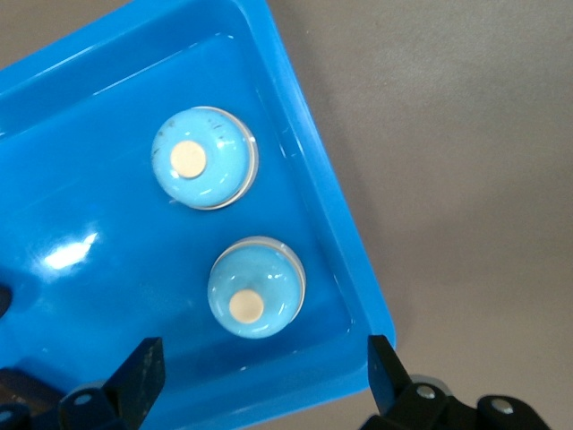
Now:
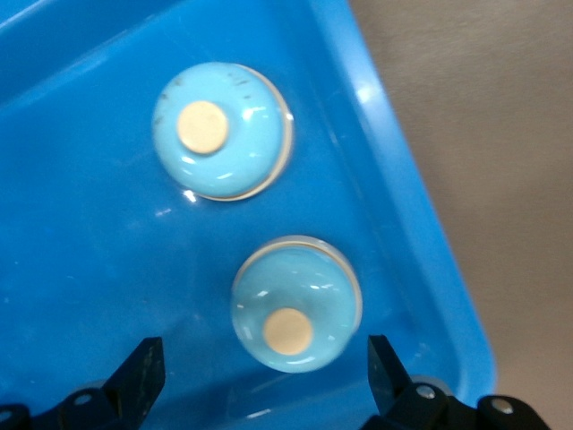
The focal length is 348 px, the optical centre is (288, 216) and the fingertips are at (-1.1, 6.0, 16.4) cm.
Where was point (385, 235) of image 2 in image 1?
[322, 237]
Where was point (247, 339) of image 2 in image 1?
[218, 314]
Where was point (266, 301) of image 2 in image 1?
[232, 285]
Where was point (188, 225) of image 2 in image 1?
[179, 228]
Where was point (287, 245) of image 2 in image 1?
[250, 243]
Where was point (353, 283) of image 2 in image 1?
[299, 272]
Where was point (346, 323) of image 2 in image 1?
[290, 301]
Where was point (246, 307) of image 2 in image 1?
[218, 290]
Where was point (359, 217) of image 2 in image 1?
[305, 222]
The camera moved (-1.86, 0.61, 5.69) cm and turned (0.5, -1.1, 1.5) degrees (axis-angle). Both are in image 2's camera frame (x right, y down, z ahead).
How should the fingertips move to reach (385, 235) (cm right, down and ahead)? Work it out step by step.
In image 1: (322, 237)
Lens distortion: small
With the camera's turn undone = (322, 237) rotated by (-0.5, 1.1, -1.5) degrees = (329, 239)
Shift in x = 329 - 385 = -56 px
Pixels from centre = 329 - 288 = 41 px
Depth = (focal length · move right - pixels from centre · move ahead) / shift = (348 · (-1.86) - 41 · 5.69) / (-56) = (-647.28 - 233.29) / (-56) = -880.57 / (-56) = 15.7 cm
Right of the camera = (x - centre x) · depth / focal length = (385 - 288) · 15.7 / 348 = 4.4 cm
Down from the camera = (y - centre y) · depth / focal length = (235 - 216) · 15.7 / 348 = 0.9 cm
Offset = (right, down, depth) - fingertips = (4.4, 0.9, 15.7) - (-1.1, 6.0, 16.4) = (5.5, -5.1, -0.7) cm
Between the fingers? no
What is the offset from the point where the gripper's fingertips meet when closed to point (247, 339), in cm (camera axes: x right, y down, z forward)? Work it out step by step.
In image 1: (218, 314)
Lens distortion: small
With the camera's turn undone = (218, 314) rotated by (-0.5, 1.1, -1.5) degrees = (227, 319)
Shift in x = 227 - 247 = -20 px
Pixels from centre = 227 - 288 = -61 px
Depth = (focal length · move right - pixels from centre · move ahead) / shift = (348 · (-1.86) - (-61) · 5.69) / (-20) = (-647.28 - (-347.09)) / (-20) = -300.19 / (-20) = 15.0 cm
Right of the camera = (x - centre x) · depth / focal length = (247 - 288) · 15.0 / 348 = -1.8 cm
Down from the camera = (y - centre y) · depth / focal length = (339 - 216) · 15.0 / 348 = 5.3 cm
Offset = (right, down, depth) - fingertips = (-1.8, 5.3, 15.0) - (-1.1, 6.0, 16.4) = (-0.7, -0.7, -1.4) cm
Between the fingers? yes
